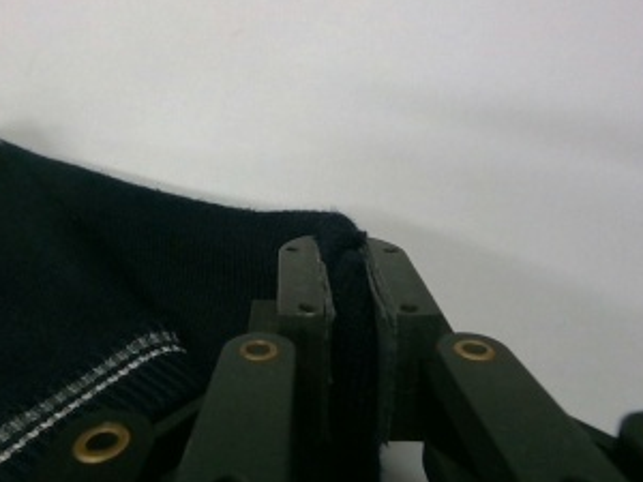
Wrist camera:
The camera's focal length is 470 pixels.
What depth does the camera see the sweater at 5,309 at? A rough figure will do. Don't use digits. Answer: twelve centimetres
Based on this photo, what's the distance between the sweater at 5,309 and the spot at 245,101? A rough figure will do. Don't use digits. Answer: eleven centimetres
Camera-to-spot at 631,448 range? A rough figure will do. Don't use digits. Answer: six centimetres
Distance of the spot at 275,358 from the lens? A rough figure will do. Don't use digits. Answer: seven centimetres
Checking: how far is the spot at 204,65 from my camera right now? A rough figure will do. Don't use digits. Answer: nineteen centimetres
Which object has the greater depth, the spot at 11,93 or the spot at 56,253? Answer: the spot at 11,93
